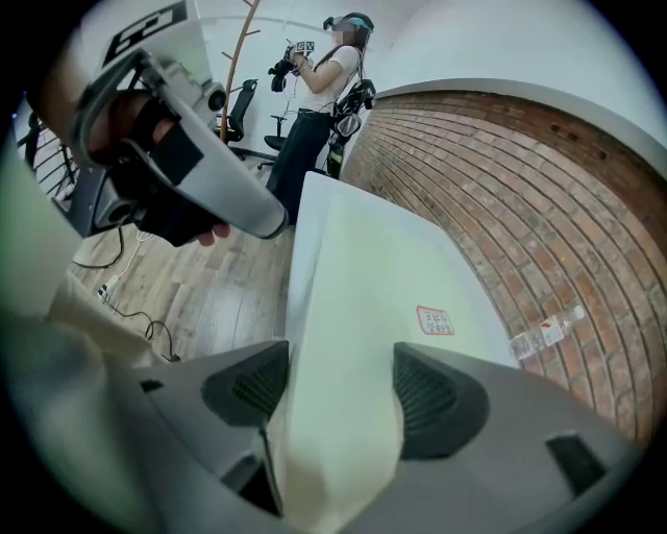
Q1. What's the z-distance of the spot at x=314, y=238 from the camera, in m? Digits only.
A1. 0.227

Q2. What's the z-distance of the spot at x=267, y=168 from the camera, in m? Digits only.
A2. 1.952

Q3. What's the z-distance of the spot at x=372, y=202 from the camera, in m? Digits only.
A3. 0.435

Q4. What's the z-distance of the spot at x=306, y=240 from the camera, in m? Digits only.
A4. 0.218

Q5. What's the z-distance of the spot at x=419, y=129 from the camera, in m? Digits only.
A5. 0.797

Q6. What's the z-distance of the spot at x=243, y=338 from the camera, in m? Digits only.
A6. 0.725

Q7. depth from camera for the spot at x=387, y=170
Report lengths in m. Digits only.
A7. 1.107

